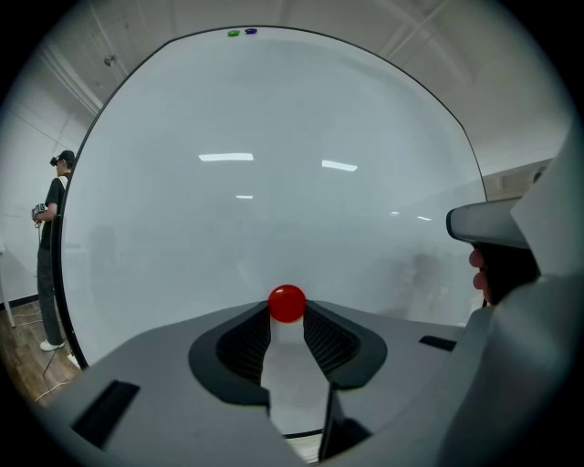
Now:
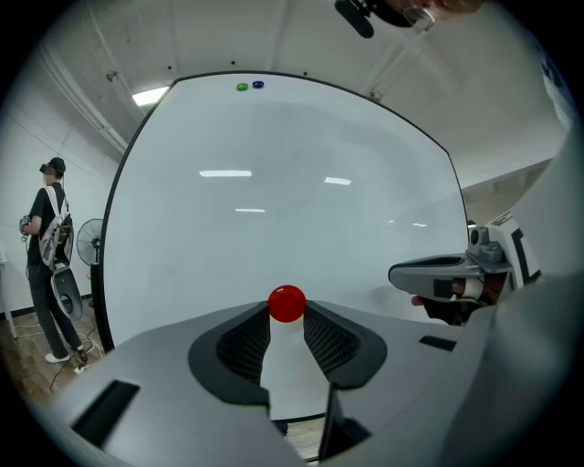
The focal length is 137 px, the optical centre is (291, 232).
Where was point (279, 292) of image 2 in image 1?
on the gripper
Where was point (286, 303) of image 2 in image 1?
on the gripper
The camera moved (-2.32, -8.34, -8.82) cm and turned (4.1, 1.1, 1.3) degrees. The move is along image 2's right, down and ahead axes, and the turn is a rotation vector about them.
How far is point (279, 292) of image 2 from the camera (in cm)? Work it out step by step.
Same point in image 1: it moves with the camera, so can't triangulate
Depth ≈ 11.4 cm
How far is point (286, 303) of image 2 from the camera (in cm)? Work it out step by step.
Same point in image 1: it moves with the camera, so can't triangulate
Depth ≈ 11.2 cm
